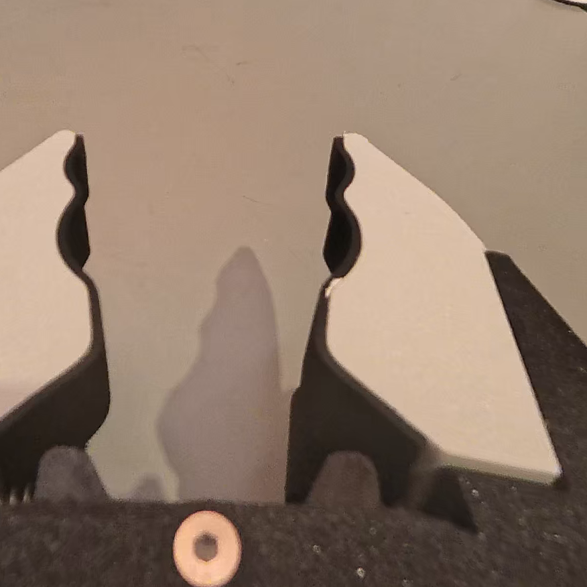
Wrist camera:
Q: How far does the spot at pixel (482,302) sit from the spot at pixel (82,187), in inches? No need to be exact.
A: About 3 inches
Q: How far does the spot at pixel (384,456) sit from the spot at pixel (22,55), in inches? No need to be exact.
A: About 10 inches
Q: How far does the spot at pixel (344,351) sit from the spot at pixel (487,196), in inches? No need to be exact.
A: About 8 inches
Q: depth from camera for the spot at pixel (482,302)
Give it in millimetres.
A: About 88 millimetres
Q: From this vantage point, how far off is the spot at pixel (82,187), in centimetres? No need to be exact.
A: About 12 centimetres
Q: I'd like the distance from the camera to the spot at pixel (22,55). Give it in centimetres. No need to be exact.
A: About 22 centimetres
